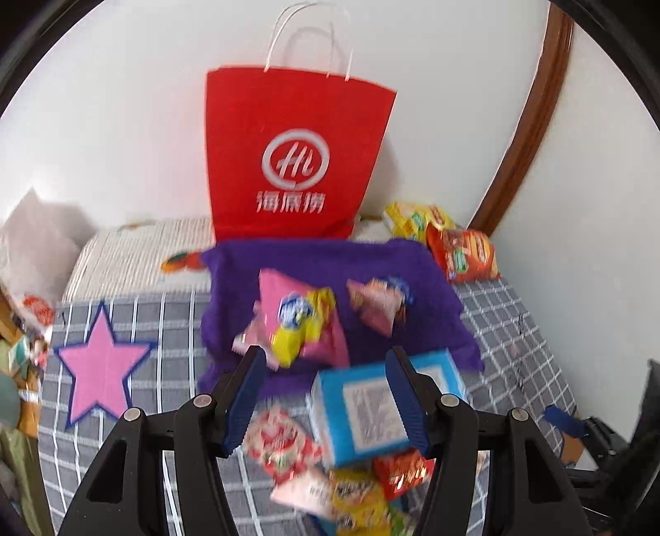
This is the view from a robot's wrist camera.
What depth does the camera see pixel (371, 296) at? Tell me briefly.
0.295m, roughly.
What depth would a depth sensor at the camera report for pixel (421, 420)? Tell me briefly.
It's roughly 0.068m from the lens.
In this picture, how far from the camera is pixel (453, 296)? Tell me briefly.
It's about 0.355m away.
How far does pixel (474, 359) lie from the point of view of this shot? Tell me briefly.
I'd estimate 0.310m.
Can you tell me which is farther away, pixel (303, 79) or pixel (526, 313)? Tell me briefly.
Pixel (526, 313) lies farther out.
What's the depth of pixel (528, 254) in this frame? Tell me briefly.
Roughly 0.527m from the viewpoint.
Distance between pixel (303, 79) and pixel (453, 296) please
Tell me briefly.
Roughly 0.359m.
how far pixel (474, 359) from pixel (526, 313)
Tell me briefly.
That's roughly 0.265m.
